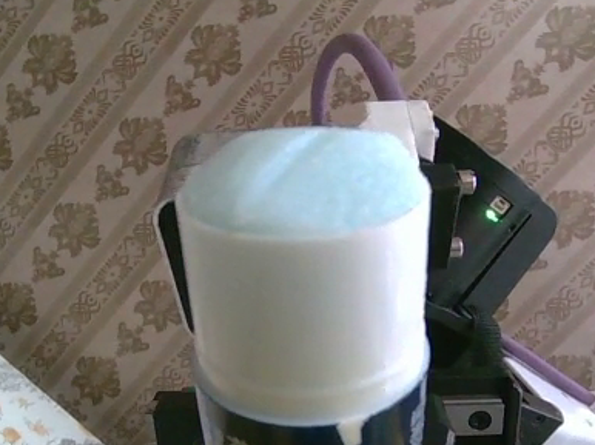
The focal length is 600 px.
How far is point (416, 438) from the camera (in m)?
0.065
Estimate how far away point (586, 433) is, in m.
0.307
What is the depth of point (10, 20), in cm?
69.4
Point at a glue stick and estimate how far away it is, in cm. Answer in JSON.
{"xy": [304, 220], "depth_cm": 5.1}
